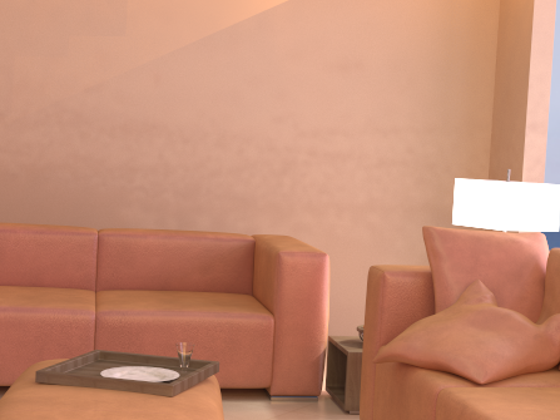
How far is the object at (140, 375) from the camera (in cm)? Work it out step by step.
Opposite edges: (102, 370), (179, 376)
True size ~ 23.8 cm
Size in the image = sqrt((179 - 102)**2 + (376 - 370)**2) = 77 px
Focal length ~ 1110 px
Depth = focal length * true size / size in the image = 1110 * 23.8 / 77 = 343.1 cm
